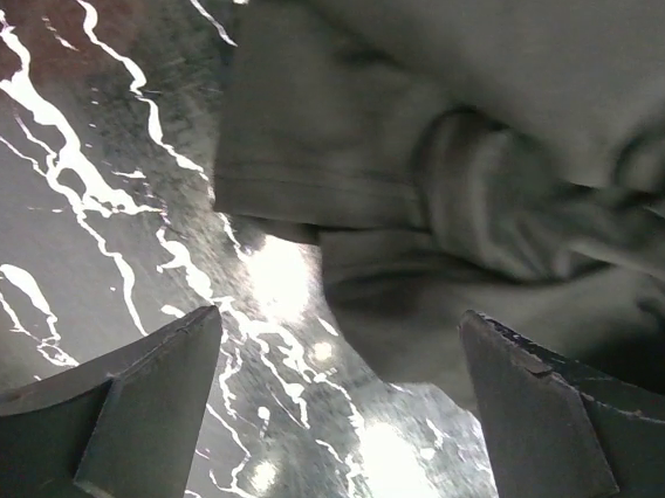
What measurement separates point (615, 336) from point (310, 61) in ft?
0.55

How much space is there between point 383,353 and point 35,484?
0.14 metres

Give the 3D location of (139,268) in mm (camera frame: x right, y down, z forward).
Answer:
(-83, 9, 199)

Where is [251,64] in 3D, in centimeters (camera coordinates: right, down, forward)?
(-3.0, -6.8, 17.1)

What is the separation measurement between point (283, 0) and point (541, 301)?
147 millimetres

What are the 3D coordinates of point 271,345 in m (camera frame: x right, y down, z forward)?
(-0.029, 0.045, 0.214)

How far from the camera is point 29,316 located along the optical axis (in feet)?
0.68

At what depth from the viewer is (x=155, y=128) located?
0.587 ft

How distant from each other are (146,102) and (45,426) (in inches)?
5.52

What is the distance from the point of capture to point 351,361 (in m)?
0.22

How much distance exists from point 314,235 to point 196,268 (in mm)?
54

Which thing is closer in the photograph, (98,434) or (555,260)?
(98,434)

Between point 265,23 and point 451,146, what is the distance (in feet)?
0.27

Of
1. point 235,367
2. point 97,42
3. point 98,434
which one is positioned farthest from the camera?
point 235,367

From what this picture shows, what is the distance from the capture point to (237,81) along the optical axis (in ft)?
0.57

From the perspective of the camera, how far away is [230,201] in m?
0.19

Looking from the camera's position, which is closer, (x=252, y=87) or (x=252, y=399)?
(x=252, y=87)

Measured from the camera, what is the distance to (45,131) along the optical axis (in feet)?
0.59

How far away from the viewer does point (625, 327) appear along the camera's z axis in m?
0.18

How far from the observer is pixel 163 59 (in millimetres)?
170

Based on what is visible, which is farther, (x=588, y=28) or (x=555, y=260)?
(x=555, y=260)

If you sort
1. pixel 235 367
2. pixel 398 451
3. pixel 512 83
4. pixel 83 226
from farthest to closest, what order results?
pixel 398 451 → pixel 235 367 → pixel 83 226 → pixel 512 83

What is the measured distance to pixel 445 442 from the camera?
0.24 metres
